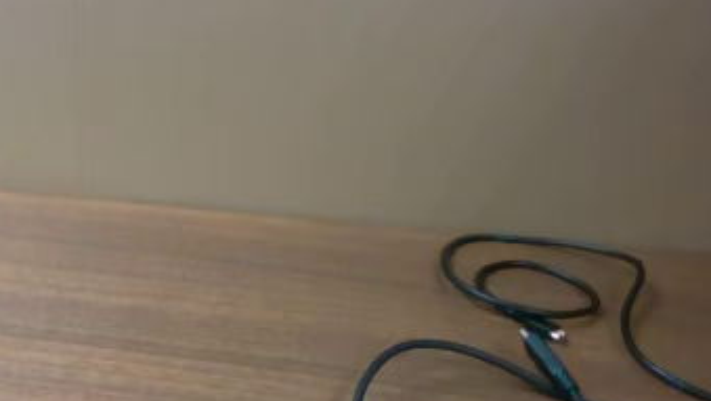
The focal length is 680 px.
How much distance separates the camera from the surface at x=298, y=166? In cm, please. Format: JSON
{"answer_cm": 61.8}
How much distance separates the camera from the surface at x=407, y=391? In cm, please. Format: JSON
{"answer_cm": 41.5}
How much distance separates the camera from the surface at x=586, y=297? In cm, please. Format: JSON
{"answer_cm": 55.7}
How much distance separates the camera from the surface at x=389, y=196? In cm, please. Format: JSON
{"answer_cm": 63.2}
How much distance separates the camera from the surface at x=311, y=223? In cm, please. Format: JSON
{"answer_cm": 62.2}
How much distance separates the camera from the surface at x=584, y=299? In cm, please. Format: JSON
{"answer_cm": 55.3}
